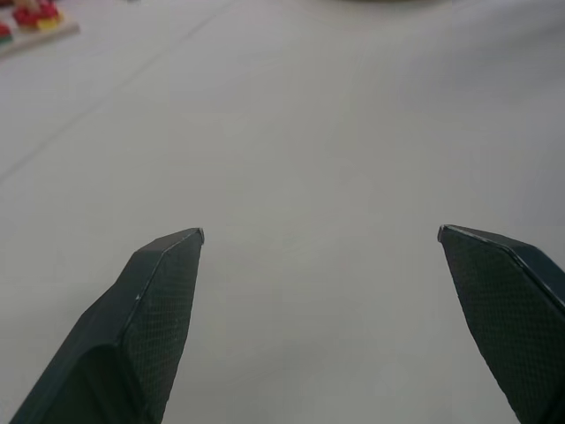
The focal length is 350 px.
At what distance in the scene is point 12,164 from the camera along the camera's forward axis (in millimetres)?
267

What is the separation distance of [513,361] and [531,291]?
0.65 inches

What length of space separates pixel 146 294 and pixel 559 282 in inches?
2.96

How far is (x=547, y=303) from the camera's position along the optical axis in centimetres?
6.1

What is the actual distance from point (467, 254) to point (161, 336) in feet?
0.24

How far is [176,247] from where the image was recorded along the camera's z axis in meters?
0.08

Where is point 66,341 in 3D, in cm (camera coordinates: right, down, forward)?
(-3.6, 2.1, 5.7)

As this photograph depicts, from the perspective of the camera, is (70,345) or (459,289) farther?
(459,289)

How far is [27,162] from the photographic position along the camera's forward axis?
0.27 m

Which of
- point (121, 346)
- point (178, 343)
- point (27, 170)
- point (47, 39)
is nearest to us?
point (121, 346)

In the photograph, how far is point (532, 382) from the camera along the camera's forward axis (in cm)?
6.5

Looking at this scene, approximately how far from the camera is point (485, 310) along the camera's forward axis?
79mm

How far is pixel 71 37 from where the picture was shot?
0.42 meters

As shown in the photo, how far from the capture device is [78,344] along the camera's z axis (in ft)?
0.18

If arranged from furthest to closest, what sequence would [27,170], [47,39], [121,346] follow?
[47,39]
[27,170]
[121,346]

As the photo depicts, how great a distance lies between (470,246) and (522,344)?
0.03 m

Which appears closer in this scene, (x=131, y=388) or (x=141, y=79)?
(x=131, y=388)

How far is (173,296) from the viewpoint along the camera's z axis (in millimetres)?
76

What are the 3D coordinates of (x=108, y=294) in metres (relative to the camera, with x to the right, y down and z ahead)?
(-0.032, 0.015, 0.063)

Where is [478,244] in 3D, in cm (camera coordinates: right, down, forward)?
(4.7, 0.7, 8.2)

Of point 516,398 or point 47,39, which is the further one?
point 47,39
